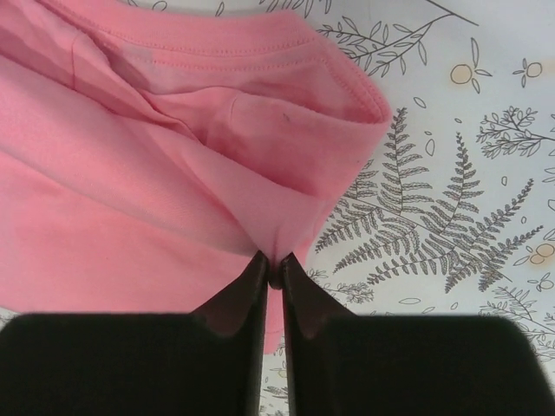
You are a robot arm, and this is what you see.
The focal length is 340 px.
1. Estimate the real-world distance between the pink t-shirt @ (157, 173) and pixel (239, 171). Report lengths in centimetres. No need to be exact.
4 cm
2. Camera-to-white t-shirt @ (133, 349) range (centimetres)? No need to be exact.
white t-shirt not visible
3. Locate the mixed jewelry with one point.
can't see any mixed jewelry
